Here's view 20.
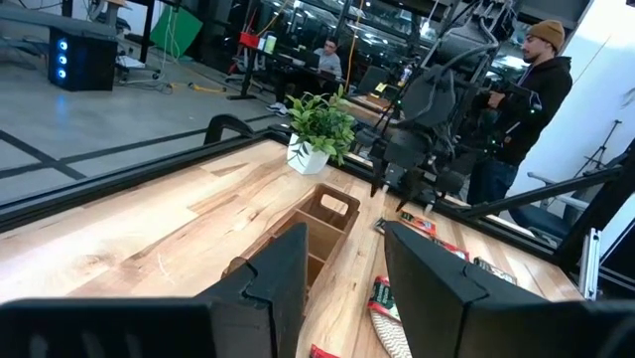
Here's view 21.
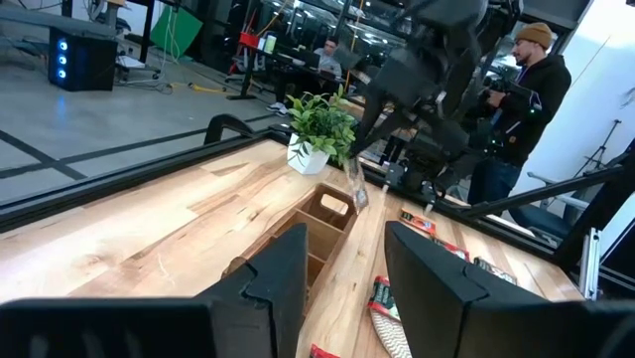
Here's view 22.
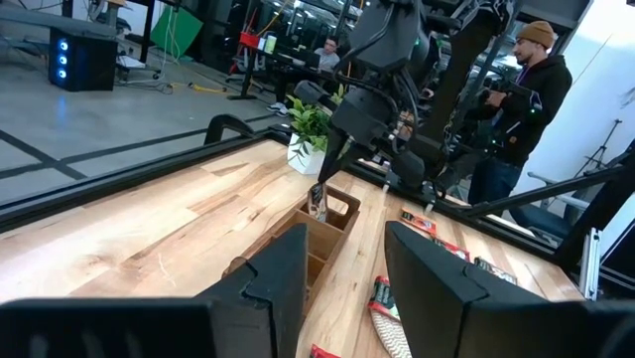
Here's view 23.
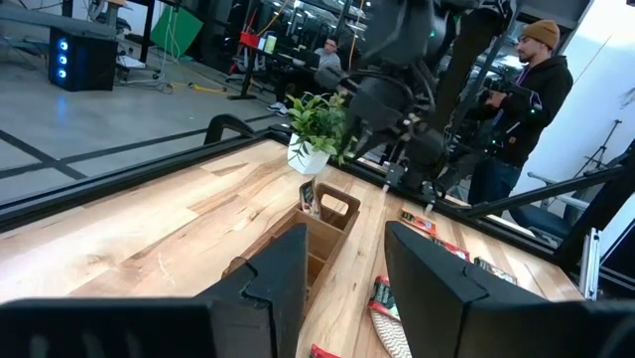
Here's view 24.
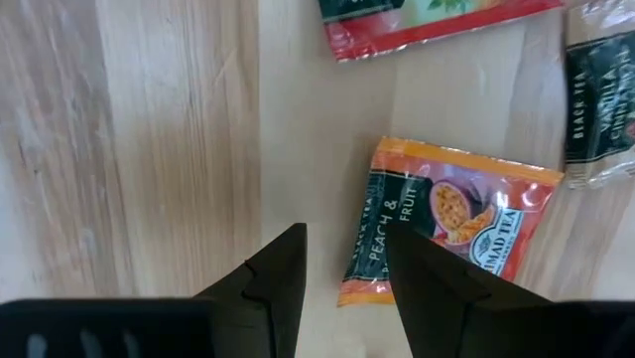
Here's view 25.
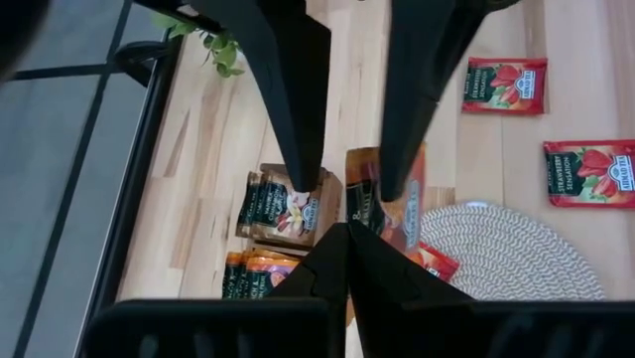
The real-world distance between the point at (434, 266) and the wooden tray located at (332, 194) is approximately 12 centimetres.
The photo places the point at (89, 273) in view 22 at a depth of 28 centimetres.
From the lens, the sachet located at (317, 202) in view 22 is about 42 centimetres away.
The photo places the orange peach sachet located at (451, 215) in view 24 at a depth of 12 centimetres.
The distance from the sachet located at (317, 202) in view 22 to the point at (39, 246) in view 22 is 29 centimetres.
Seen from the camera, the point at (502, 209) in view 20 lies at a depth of 71 centimetres.
